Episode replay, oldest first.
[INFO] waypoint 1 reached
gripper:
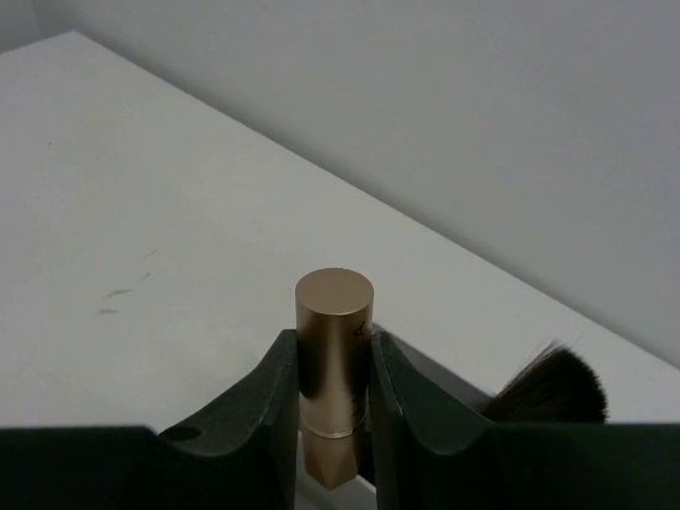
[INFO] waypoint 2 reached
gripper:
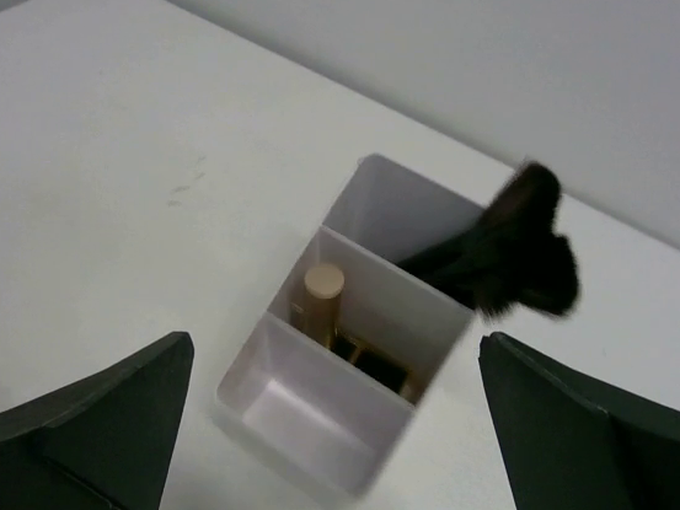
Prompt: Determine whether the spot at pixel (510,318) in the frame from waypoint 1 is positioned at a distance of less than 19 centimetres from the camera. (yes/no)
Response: No

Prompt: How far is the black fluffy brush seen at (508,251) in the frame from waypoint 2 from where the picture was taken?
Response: Around 21 centimetres.

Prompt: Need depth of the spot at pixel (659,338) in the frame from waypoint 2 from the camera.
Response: Roughly 37 centimetres from the viewpoint.

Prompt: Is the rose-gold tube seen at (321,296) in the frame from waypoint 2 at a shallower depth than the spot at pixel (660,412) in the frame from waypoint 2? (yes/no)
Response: No

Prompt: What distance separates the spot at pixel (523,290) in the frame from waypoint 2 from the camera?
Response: About 20 centimetres.

